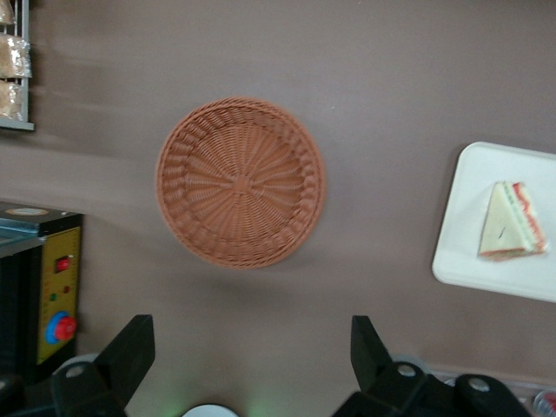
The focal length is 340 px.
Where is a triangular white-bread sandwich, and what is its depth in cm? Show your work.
Position in the image: (512, 232)
Edge pixels: (512, 183), (512, 257)
Span in the image = 257 - 183 = 74 px
Real span ≈ 13.6 cm
Depth = focal length · real span / span in the image = 340 · 13.6 / 74 = 62.5 cm
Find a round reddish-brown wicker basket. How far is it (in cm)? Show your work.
Position in the image: (241, 182)
Edge pixels: (241, 97), (241, 268)
Span in the image = 268 - 97 = 171 px
Real span ≈ 29.0 cm
Depth = focal length · real span / span in the image = 340 · 29.0 / 171 = 57.7 cm
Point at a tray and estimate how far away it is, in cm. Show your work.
Position in the image: (485, 164)
Edge pixels: (492, 290), (518, 148)
Span in the image = √((518 - 492)² + (290 - 148)²) = 144 px
Real span ≈ 26.8 cm
Depth = focal length · real span / span in the image = 340 · 26.8 / 144 = 63.3 cm
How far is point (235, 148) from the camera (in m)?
0.609
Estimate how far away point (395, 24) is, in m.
0.584
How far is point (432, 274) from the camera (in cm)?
64.4
